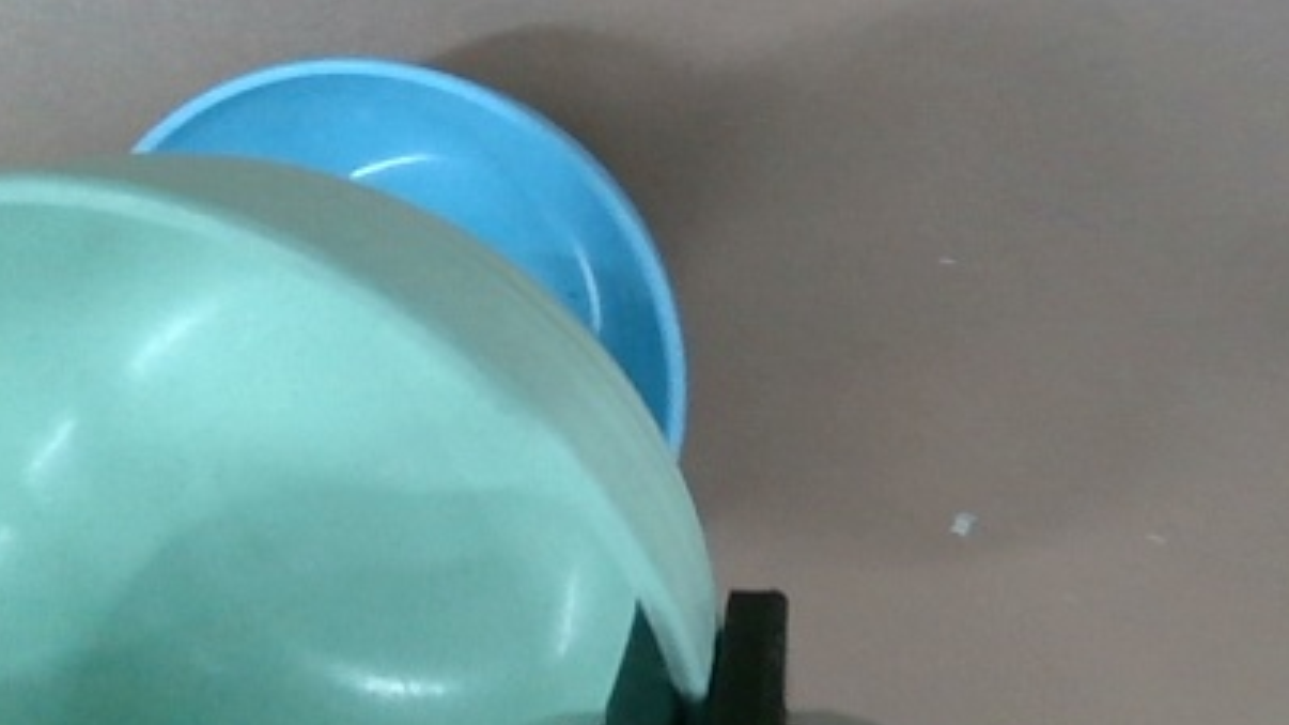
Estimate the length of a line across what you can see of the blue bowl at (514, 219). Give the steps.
Physical size ~ 9.7 cm
Edge pixels: (241, 77), (682, 327)
Size in the image = sqrt((682 - 241)**2 + (327 - 77)**2) = 507 px
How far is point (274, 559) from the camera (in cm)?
18.0
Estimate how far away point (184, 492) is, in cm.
17.6
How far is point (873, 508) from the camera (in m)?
0.317
